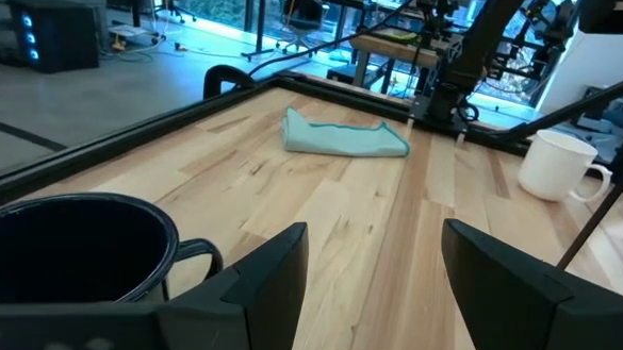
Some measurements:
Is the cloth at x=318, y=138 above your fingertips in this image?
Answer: yep
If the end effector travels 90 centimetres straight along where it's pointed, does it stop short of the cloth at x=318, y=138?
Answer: nope
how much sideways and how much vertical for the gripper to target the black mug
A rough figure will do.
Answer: left 17 centimetres / down 6 centimetres
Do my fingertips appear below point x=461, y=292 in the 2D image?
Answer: nope
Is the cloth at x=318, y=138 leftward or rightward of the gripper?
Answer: left
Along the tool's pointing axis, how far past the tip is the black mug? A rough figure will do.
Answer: 9 centimetres
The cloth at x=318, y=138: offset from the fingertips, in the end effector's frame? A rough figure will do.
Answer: left 5 centimetres / down 7 centimetres / forward 42 centimetres
